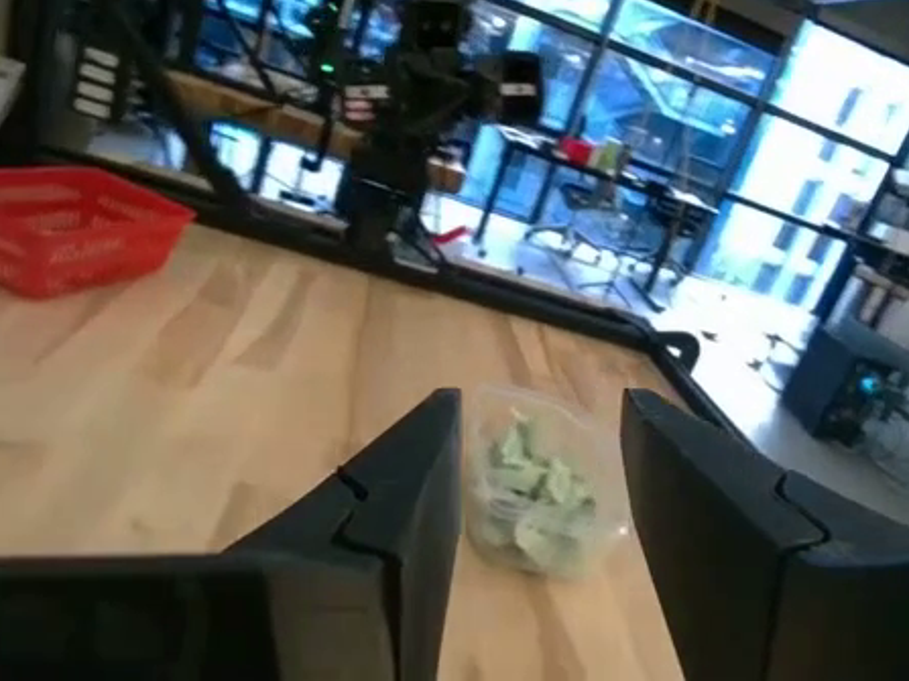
Query: What's the approach distance from the fingertips to the tub located at (539, 482) (inches)? A rough figure will do.
Result: Approximately 10 in
Query: Q: Based on the wrist camera image, which vertical direction must the end effector shift to point directly at the tub located at (539, 482)?
Result: Down
